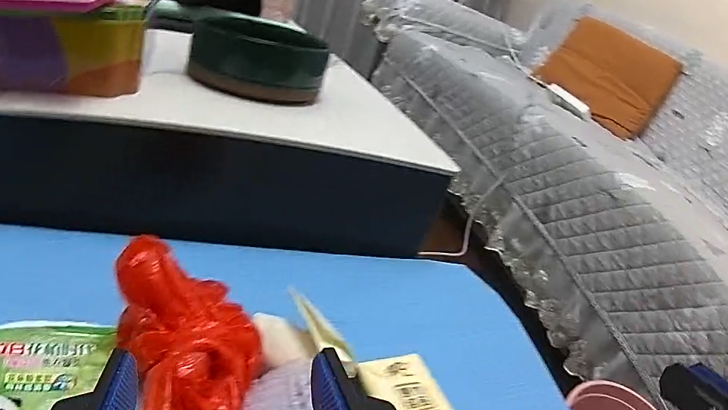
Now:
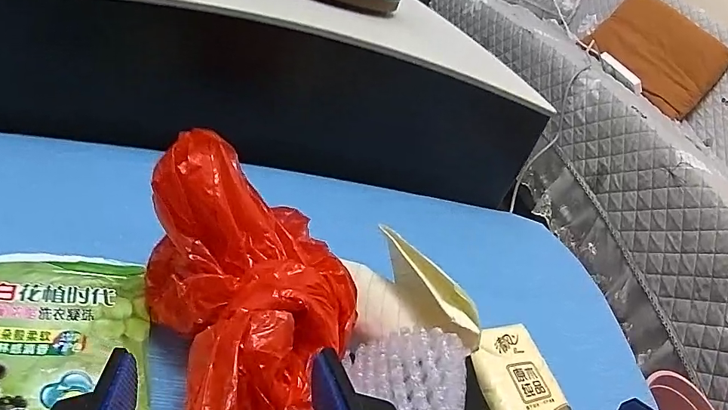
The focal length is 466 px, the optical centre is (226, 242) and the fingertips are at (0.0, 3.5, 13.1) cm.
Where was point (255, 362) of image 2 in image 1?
[182, 385]
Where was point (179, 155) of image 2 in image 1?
[130, 253]
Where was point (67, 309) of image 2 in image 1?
[62, 359]
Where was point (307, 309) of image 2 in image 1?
[218, 351]
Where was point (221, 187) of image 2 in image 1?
[160, 273]
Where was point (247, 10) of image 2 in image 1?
[183, 122]
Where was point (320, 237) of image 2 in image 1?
[237, 300]
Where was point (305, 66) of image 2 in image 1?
[235, 161]
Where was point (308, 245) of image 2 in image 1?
[225, 307]
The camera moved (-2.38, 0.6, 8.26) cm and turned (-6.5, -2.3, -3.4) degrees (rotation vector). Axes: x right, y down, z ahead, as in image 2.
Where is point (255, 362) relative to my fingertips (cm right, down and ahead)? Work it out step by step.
In image 1: (182, 385)
Lens distortion: small
With the camera's turn undone = (182, 385) rotated by (6.5, 2.3, 3.4) degrees = (195, 326)
Disparity in x = 195 - 255 = -60 px
Pixels from centre = 195 - 226 = -31 px
Depth = (focal length * move right - pixels from centre * move ahead) / disparity = (466 * (-2.38) - (-31) * 8.26) / (-60) = (-1109.08 - (-256.06)) / (-60) = -853.02 / (-60) = 14.2 cm
Right of the camera = (x - centre x) * depth / focal length = (255 - 226) * 14.2 / 466 = 0.9 cm
Down from the camera = (y - centre y) * depth / focal length = (362 - 242) * 14.2 / 466 = 3.7 cm
From the fingertips = (right, down, depth) - fingertips = (0.9, 3.7, 14.2) - (0.0, 3.5, 13.1) = (0.9, 0.2, 1.1) cm
Is that point where the fingertips would close? maybe
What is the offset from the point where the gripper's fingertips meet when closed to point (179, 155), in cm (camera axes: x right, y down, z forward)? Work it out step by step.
In image 1: (130, 253)
Lens distortion: small
With the camera's turn undone = (130, 253) rotated by (6.5, 2.3, 3.4) degrees = (150, 195)
Disparity in y = 195 - 155 = 40 px
Pixels from centre = 195 - 242 = -47 px
Depth = (focal length * move down - pixels from centre * move ahead) / disparity = (466 * 0.6 - (-47) * 8.26) / 40 = (279.6 - (-388.22)) / 40 = 667.82 / 40 = 16.7 cm
Right of the camera = (x - centre x) * depth / focal length = (179 - 226) * 16.7 / 466 = -1.7 cm
Down from the camera = (y - centre y) * depth / focal length = (155 - 242) * 16.7 / 466 = -3.1 cm
From the fingertips = (right, down, depth) - fingertips = (-1.7, -3.1, 16.7) - (0.0, 3.5, 13.1) = (-1.7, -6.6, 3.6) cm
Is that point where the fingertips would close? no
